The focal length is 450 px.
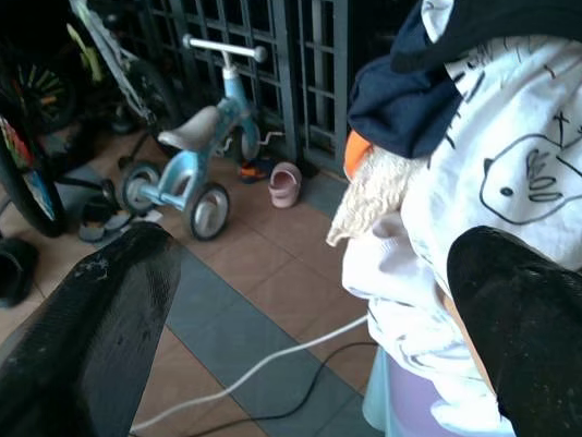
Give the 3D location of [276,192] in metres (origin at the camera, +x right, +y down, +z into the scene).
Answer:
(-0.044, -0.077, 1.344)

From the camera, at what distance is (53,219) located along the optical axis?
1347mm

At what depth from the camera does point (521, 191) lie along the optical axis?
21.4 centimetres

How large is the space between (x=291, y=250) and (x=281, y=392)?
0.41 meters

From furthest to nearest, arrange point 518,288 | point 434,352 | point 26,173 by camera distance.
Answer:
point 26,173 → point 434,352 → point 518,288

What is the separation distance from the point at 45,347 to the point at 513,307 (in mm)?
74

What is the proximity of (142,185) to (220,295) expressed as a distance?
0.45m

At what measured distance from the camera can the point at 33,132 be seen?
135.3 centimetres

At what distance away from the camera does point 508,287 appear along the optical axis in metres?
0.08

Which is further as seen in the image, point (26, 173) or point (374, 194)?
point (26, 173)

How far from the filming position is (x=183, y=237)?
131.2 centimetres

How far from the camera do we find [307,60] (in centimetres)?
134.0

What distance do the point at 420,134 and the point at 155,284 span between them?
25.4 centimetres

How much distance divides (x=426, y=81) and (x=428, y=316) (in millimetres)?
151

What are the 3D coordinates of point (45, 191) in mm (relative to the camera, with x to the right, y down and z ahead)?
(-738, -81, 1337)

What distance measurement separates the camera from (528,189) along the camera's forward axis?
0.703 ft

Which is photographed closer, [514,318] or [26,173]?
[514,318]

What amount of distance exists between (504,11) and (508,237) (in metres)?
0.18

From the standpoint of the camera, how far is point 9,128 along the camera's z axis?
1320mm

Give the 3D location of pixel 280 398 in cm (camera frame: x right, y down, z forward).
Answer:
(-2.2, 38.3, 94.0)

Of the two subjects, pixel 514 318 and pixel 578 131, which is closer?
pixel 514 318

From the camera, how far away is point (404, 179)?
31.3 centimetres

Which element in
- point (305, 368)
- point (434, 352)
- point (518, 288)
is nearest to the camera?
point (518, 288)
